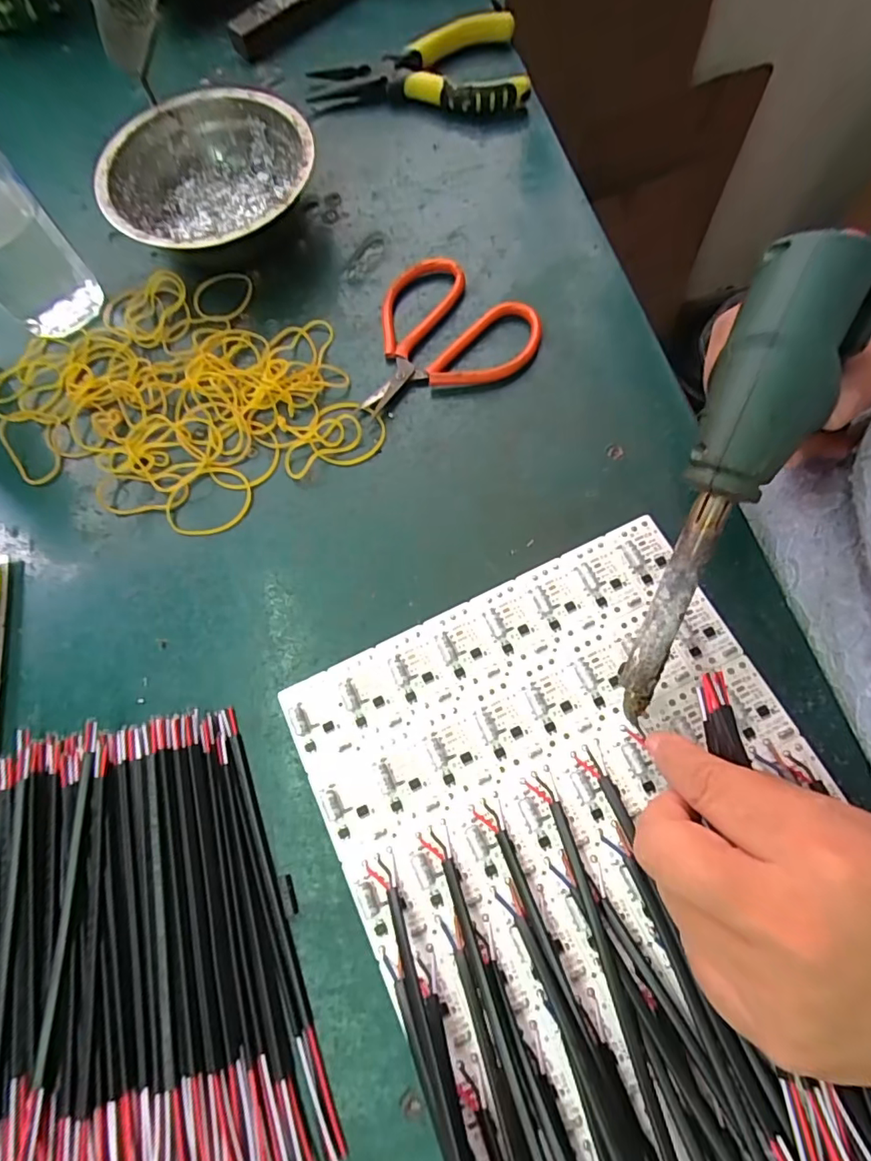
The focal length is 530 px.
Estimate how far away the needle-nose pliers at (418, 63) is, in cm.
35.8
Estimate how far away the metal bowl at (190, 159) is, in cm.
33.1
